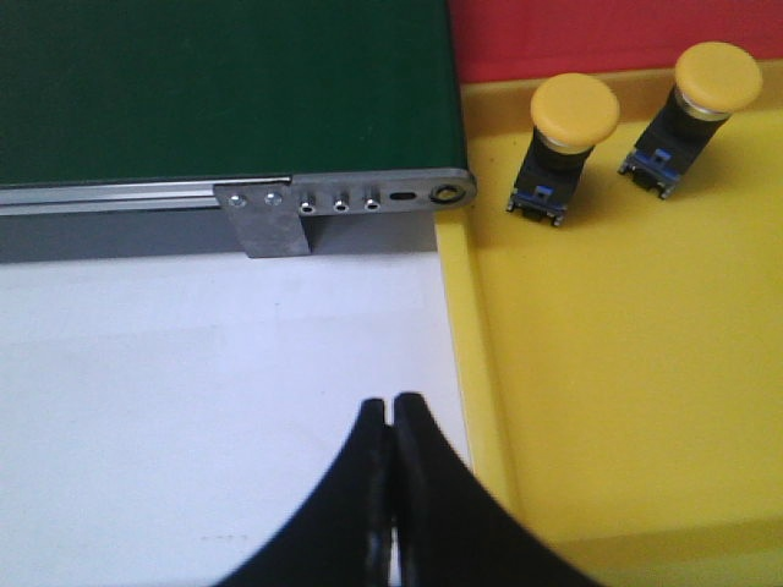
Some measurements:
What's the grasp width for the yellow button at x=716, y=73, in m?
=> Around 0.036 m
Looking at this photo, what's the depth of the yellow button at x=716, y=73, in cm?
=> Around 26.8 cm
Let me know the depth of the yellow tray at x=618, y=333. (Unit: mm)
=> Around 301 mm
